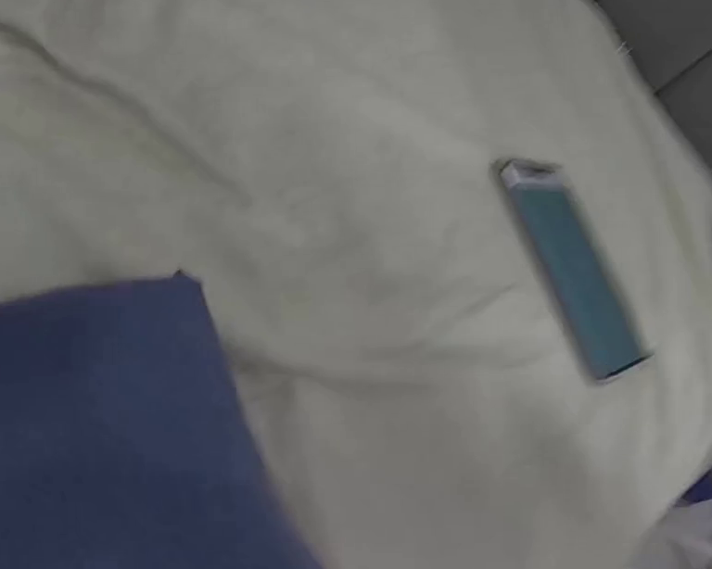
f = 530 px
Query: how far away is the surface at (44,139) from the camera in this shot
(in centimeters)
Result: Depth: 18.9 centimeters.
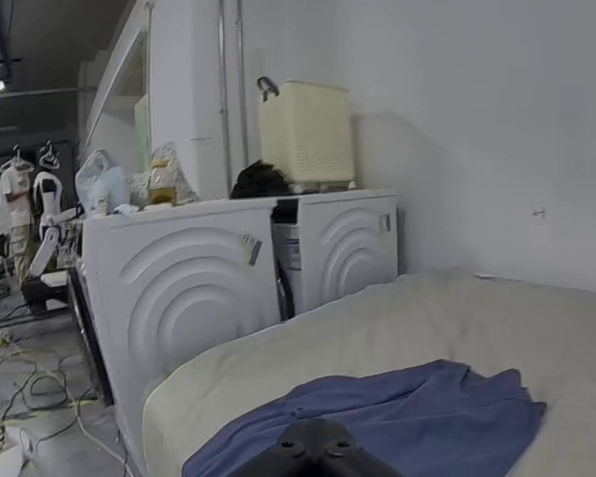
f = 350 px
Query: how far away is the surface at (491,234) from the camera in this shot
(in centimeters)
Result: Depth: 129.1 centimeters.
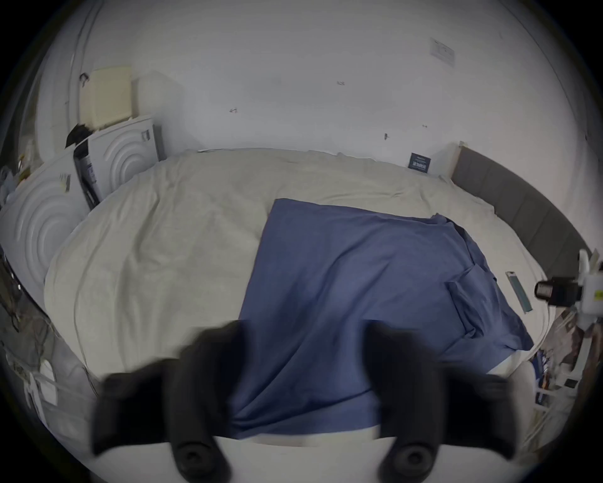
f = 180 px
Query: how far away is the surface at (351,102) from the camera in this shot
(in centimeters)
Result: Depth: 83.0 centimeters.
